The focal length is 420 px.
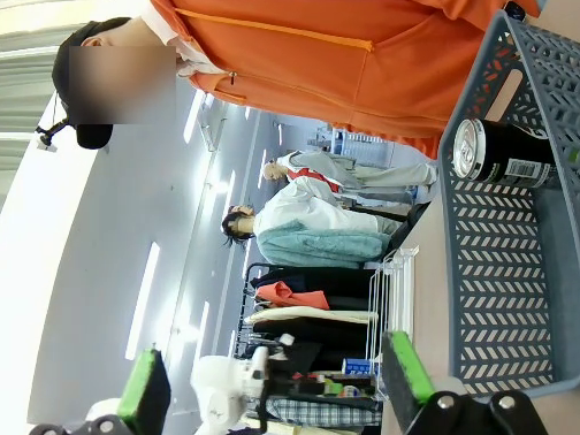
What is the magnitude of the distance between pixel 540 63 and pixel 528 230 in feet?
0.736

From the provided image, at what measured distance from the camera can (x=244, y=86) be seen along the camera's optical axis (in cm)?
73.4

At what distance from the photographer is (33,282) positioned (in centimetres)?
195.4

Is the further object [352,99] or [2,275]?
[2,275]

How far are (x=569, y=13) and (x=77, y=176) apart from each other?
2.400 meters

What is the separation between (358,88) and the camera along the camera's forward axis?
0.644 meters

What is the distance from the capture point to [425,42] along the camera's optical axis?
58.4 centimetres

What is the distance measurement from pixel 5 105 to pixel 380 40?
305.5cm

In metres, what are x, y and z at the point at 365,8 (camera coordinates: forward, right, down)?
(0.568, 0.115, -0.314)

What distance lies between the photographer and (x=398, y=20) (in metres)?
0.573

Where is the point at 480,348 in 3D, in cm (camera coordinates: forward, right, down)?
(38.2, 19.5, 13.5)

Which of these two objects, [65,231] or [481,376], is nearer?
[481,376]

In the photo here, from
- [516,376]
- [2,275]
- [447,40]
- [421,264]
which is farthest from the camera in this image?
[2,275]

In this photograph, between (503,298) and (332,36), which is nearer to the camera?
(503,298)

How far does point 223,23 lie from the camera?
604 mm

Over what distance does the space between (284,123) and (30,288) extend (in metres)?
3.912

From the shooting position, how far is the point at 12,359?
70.65 inches

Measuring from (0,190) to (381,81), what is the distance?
8.791 feet

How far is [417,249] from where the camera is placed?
1.125 meters

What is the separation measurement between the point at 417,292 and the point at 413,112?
22.47 inches

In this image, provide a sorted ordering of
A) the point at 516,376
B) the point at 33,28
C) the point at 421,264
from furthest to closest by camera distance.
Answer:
the point at 33,28, the point at 421,264, the point at 516,376

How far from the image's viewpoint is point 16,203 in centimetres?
209.0

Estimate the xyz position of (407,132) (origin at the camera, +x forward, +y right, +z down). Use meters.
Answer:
(0.726, 0.215, -0.152)
